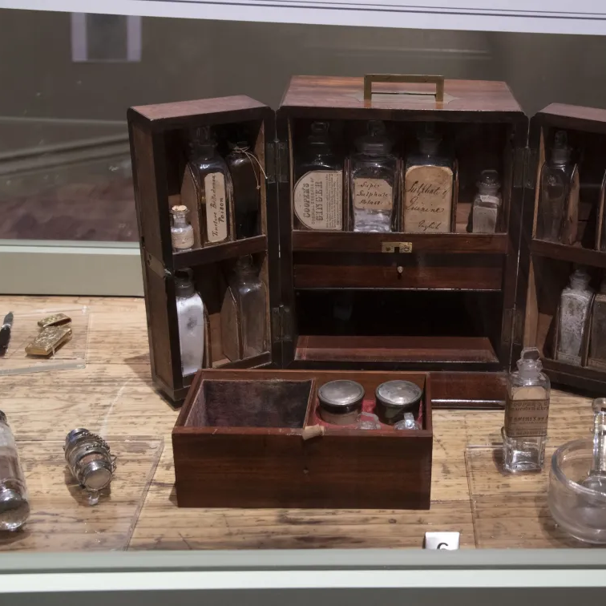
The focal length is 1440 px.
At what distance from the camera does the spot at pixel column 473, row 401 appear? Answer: 1191 mm
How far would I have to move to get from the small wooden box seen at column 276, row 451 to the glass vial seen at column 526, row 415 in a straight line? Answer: 192 mm
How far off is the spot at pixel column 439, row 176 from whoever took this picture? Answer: 1165 mm
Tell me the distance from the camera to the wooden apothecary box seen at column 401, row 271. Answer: 1190 mm
